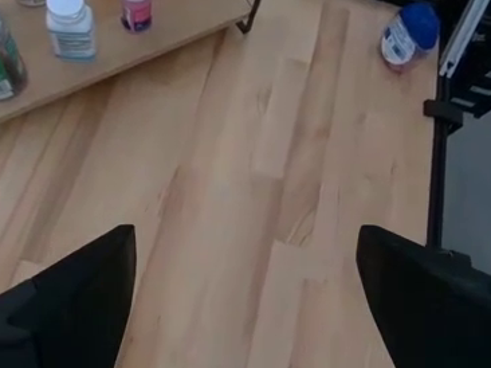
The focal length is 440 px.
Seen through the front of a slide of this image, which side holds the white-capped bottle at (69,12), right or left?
left
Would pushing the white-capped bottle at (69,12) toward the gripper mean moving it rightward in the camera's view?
yes
